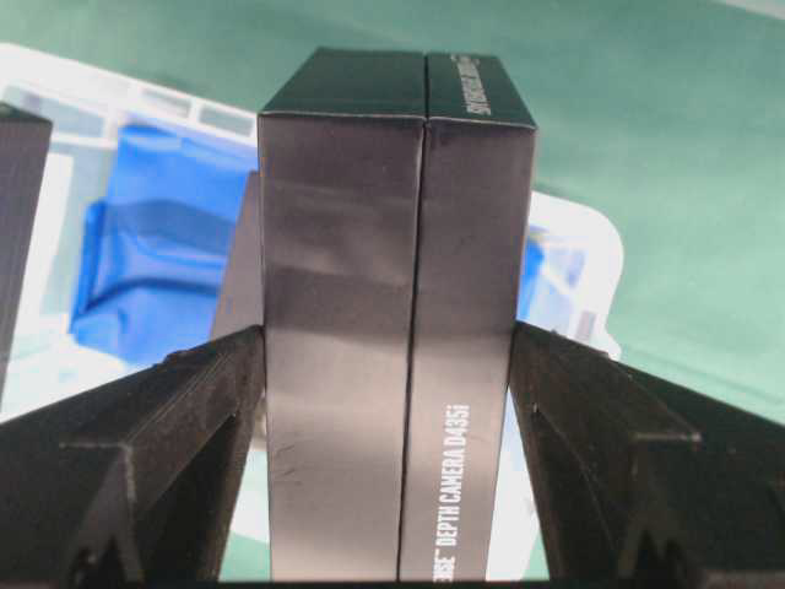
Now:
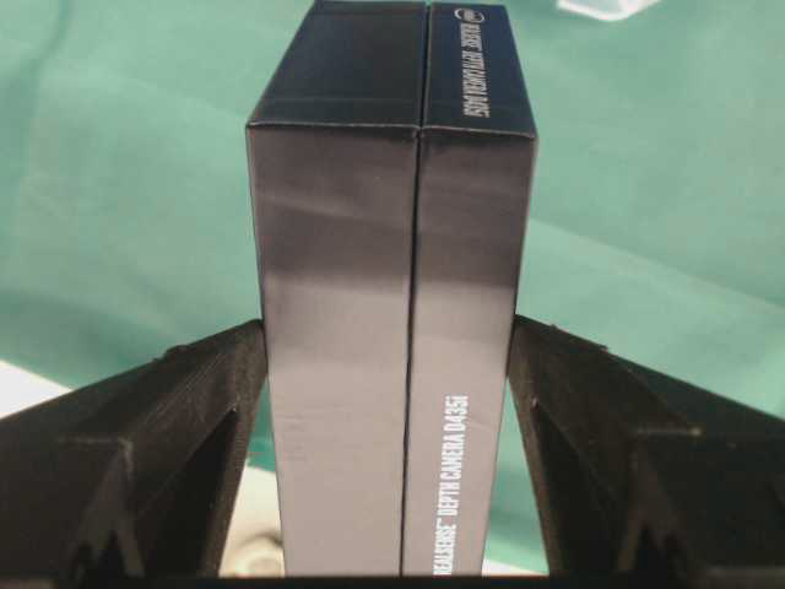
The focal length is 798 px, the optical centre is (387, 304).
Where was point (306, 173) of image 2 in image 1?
moved
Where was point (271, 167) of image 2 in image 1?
moved
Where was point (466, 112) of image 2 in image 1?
moved
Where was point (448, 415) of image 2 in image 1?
moved
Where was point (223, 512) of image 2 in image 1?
on the gripper
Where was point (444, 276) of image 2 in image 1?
moved
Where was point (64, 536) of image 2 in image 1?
on the gripper
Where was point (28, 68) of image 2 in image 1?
out of view
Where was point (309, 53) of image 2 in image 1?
moved
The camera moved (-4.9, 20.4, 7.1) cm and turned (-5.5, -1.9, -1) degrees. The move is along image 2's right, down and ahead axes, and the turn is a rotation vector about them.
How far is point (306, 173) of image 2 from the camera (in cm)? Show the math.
Match in image 1: it moved, so can't triangulate
Depth ≈ 12.5 cm
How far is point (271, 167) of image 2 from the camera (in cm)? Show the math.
Match in image 1: it moved, so can't triangulate
Depth ≈ 12.5 cm
